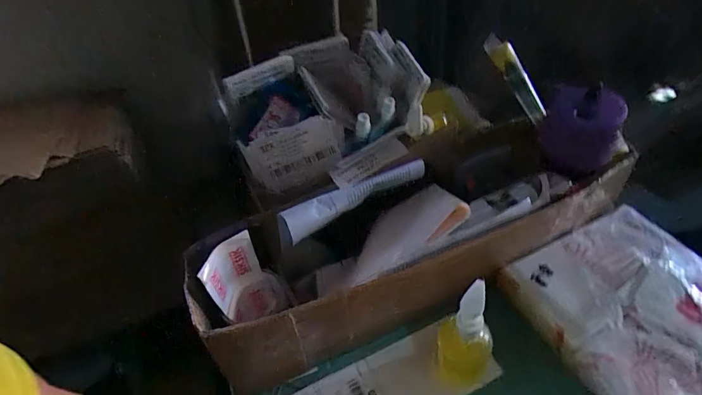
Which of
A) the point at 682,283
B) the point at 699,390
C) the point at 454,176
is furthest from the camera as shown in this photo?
the point at 454,176

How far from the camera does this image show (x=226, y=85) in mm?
572

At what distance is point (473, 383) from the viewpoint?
505 millimetres

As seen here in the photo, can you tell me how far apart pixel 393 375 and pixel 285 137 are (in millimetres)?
331

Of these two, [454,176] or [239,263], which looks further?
[454,176]

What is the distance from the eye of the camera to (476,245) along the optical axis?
1.613ft

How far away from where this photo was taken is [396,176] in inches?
22.08

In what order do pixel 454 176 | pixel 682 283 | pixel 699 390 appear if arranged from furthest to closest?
pixel 454 176 → pixel 682 283 → pixel 699 390

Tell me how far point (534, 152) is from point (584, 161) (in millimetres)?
82

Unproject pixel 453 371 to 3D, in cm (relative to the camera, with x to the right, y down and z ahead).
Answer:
(13.0, 22.1, 51.5)

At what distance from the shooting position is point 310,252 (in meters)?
0.58

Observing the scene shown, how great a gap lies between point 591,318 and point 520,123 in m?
0.29

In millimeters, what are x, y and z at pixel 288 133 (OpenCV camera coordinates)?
(-78, -80, 504)

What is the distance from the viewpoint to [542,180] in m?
0.53

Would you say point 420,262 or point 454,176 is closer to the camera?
point 420,262

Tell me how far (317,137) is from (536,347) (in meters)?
0.38

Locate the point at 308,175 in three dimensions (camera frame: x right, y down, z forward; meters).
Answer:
(-0.057, -0.029, 0.542)

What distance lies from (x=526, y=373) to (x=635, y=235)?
242mm

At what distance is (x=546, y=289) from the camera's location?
530 millimetres

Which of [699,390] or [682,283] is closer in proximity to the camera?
[699,390]

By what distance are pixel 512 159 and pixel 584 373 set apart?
0.31 m

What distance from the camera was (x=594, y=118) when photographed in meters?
0.52

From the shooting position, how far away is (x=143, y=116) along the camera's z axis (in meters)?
0.63
